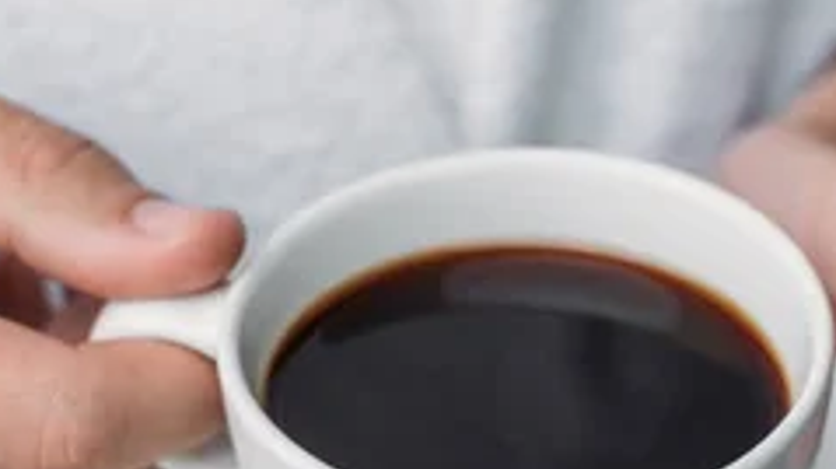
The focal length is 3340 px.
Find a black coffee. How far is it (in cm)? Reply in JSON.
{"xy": [526, 383], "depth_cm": 57.5}
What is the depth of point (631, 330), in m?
0.582
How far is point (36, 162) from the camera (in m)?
0.550
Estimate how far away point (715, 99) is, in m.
0.675
